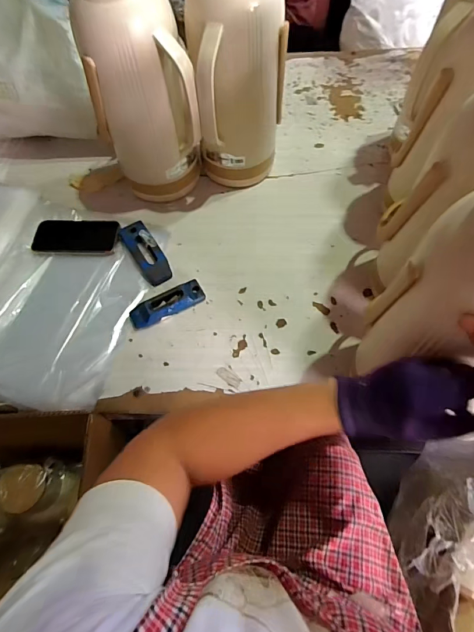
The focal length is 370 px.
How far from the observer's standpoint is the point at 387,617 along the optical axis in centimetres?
49.1

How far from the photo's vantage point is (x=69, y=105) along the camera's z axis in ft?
2.54

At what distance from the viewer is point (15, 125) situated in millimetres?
814

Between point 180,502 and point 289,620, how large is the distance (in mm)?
127

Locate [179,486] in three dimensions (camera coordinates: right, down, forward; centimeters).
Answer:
(-5.4, 16.1, 34.8)

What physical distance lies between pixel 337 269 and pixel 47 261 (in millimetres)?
556

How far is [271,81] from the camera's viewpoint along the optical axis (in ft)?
2.02

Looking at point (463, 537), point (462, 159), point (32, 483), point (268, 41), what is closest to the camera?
point (462, 159)

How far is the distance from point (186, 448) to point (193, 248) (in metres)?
0.45

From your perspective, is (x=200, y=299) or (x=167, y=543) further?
(x=200, y=299)

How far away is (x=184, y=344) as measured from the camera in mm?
634

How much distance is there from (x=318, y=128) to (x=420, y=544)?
88.6cm

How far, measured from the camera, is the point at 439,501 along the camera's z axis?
26.15 inches

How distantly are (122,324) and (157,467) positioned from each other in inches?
13.82

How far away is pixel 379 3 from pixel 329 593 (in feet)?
4.44

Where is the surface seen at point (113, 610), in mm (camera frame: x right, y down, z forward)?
(-75, 180, 225)

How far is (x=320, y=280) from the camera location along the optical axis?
0.68 m

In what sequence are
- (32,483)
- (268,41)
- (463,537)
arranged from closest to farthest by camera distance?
(268,41)
(463,537)
(32,483)

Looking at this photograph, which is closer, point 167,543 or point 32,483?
point 167,543

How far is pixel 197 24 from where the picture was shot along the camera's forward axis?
542 mm

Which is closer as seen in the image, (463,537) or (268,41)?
(268,41)

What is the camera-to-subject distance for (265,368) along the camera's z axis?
2.006 feet

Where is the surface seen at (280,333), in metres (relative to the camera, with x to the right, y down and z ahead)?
(0.075, 0.030, 0.641)
